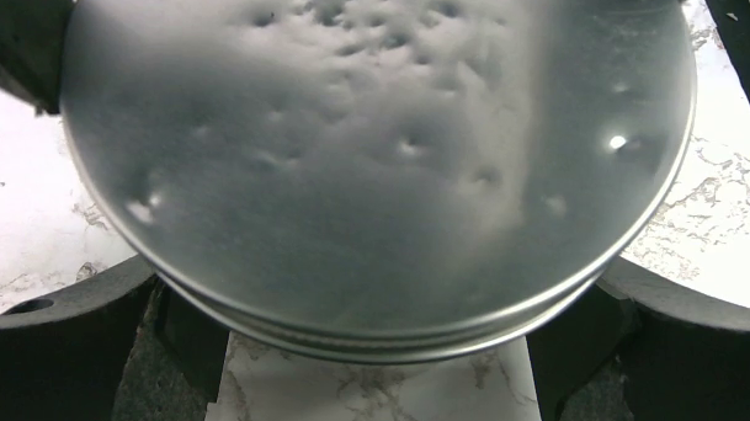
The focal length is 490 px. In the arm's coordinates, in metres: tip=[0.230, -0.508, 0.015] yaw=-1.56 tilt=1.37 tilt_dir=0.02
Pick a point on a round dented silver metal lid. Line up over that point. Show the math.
Round dented silver metal lid: pixel (377, 97)
Where the gripper would land: (381, 216)
Offset right in the image ~ 0.002 m
Offset up in the image ~ -0.018 m (measured in the arm's xy plane; from this camera angle, the point appears above the landing spot)
Image right, in the arm's axes = (cos(yaw), sin(yaw)) = (cos(-1.56), sin(-1.56)) = (0.011, -1.000)
Image up, in the arm's axes = (-sin(yaw), cos(yaw)) = (1.000, 0.011)
Move = offset right * image right + offset up * image up = 0.002 * (0.011, -1.000) + (-0.018) * (1.000, 0.011) = (-0.018, -0.002) m
Target = tip + move = (0.230, -0.508) + (-0.018, -0.002) = (0.212, -0.510) m
Length of the move = sqrt((-0.018)**2 + (-0.002)**2) = 0.018 m
Already lined up (within 0.02 m)? 0.018 < 0.02, so yes
